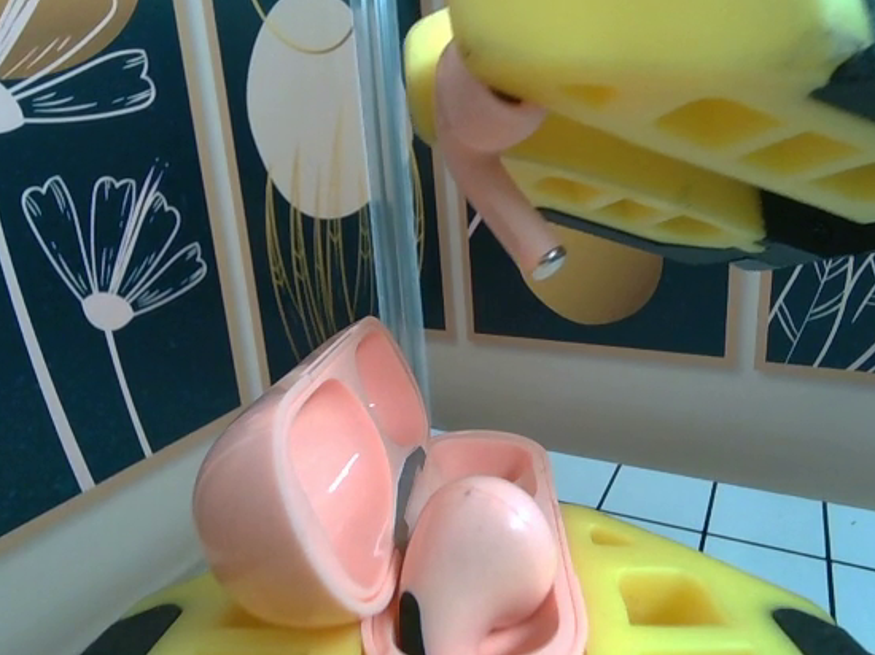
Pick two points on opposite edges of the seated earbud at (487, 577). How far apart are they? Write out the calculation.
Actual size: about 1.5 cm
Edge pixels: (406, 551), (546, 597)
Size in the image = sqrt((546 - 406)^2 + (597 - 551)^2) = 147 px
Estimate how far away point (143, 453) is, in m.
0.540
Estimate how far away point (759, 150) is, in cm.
7.2
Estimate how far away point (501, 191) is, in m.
0.080
